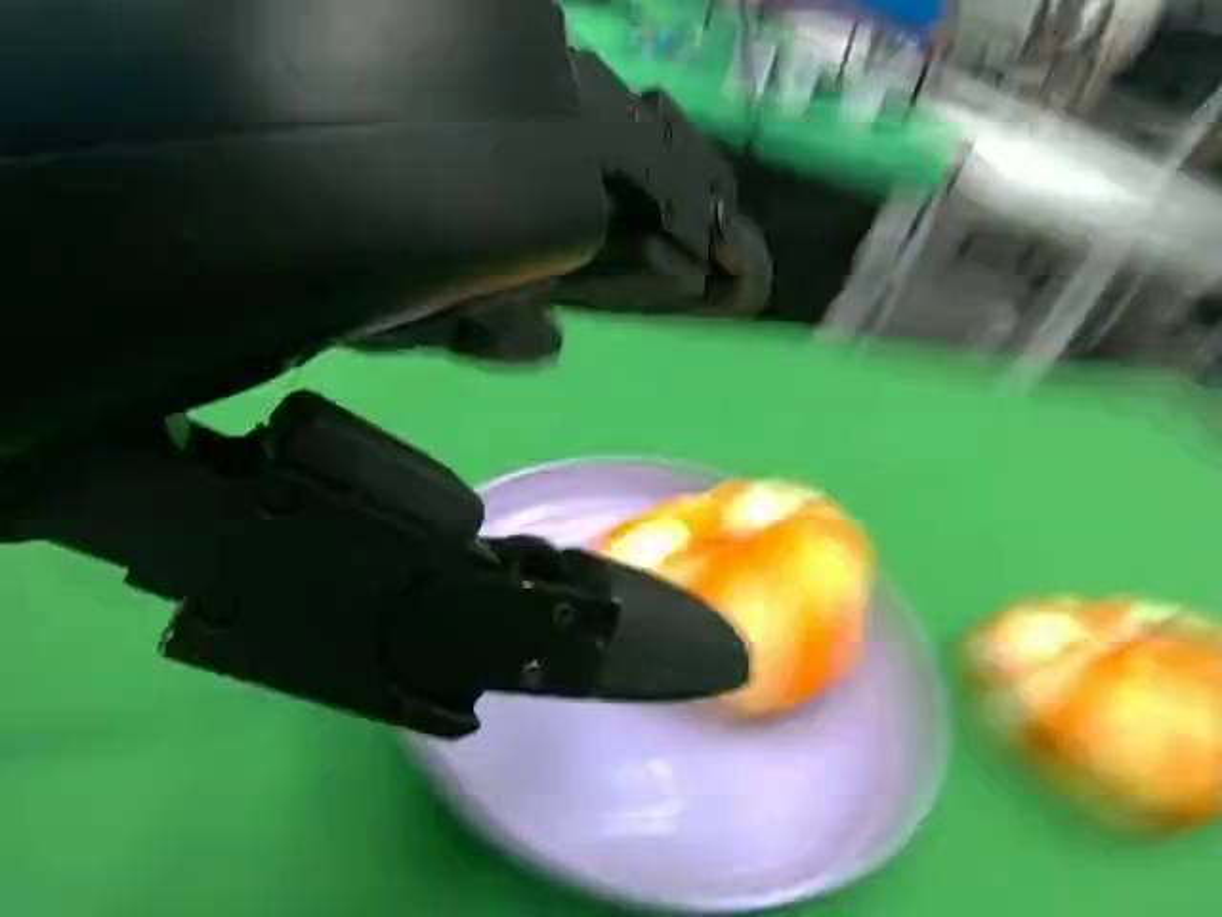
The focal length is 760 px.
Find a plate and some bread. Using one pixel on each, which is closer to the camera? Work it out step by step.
Plate: at (802, 841), depth ~ 23.8 cm
Bread: at (772, 572), depth ~ 28.7 cm
Compare the depths: 23.8 < 28.7
Answer: plate
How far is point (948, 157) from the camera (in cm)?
96.8
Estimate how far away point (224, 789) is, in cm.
22.0
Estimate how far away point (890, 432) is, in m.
0.485
